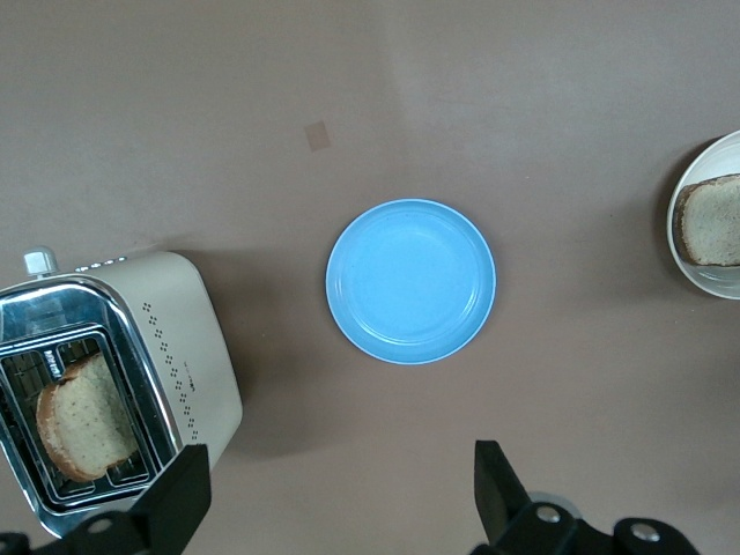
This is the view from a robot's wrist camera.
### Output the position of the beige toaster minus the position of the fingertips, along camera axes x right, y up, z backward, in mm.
(-183, 10, -271)

